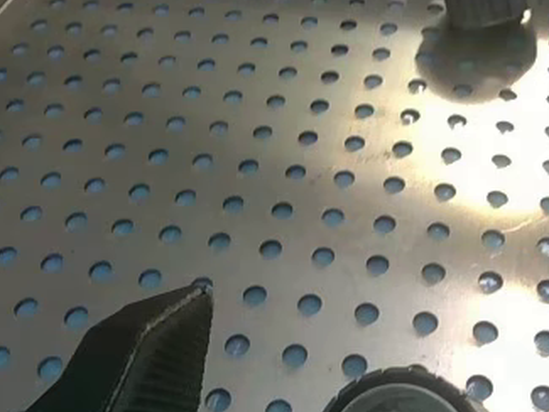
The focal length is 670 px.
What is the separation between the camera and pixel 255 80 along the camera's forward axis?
0.237m

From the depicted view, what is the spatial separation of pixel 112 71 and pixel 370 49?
0.094 m

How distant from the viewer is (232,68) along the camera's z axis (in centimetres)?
24.3

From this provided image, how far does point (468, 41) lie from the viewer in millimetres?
234

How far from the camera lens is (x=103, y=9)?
0.926 feet

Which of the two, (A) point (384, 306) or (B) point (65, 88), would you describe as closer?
(A) point (384, 306)

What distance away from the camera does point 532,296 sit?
16.3 cm

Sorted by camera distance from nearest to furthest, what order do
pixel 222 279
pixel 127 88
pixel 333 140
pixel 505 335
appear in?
pixel 505 335
pixel 222 279
pixel 333 140
pixel 127 88

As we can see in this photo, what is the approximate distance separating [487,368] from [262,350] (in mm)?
55

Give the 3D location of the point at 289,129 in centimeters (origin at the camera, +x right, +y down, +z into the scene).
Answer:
(0.6, -2.5, 21.8)

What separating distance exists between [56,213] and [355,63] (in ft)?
0.365

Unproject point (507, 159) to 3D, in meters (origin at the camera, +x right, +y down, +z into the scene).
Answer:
(0.071, -0.014, 0.196)

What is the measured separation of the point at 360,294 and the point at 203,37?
0.430ft

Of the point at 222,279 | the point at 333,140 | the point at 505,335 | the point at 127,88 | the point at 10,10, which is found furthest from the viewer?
the point at 10,10

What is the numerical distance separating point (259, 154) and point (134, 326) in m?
0.133

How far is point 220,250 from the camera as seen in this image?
0.624 feet

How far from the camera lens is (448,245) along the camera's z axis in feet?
0.583

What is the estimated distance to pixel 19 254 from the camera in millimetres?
201

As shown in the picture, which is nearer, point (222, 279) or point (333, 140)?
point (222, 279)

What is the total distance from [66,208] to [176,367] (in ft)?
0.436

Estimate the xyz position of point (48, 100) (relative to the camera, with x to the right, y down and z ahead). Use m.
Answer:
(-0.080, -0.037, 0.248)

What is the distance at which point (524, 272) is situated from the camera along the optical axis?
168 mm
